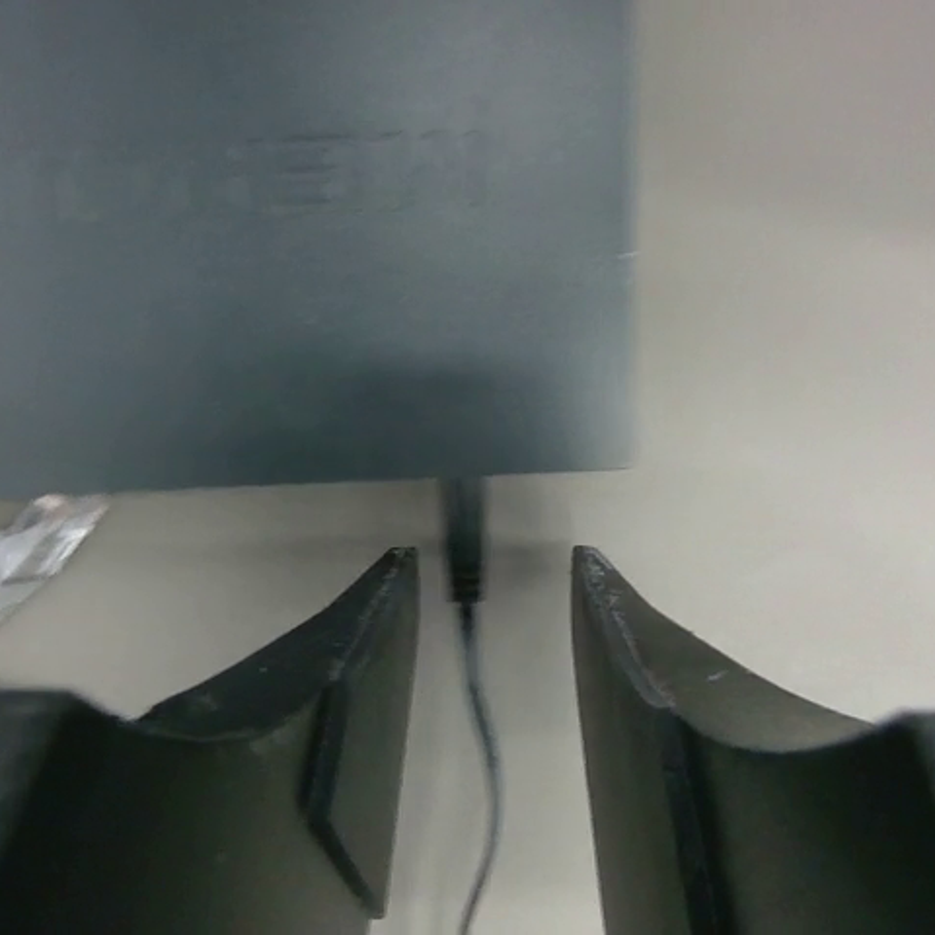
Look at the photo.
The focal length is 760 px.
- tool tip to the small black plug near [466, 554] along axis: 0.5 centimeters
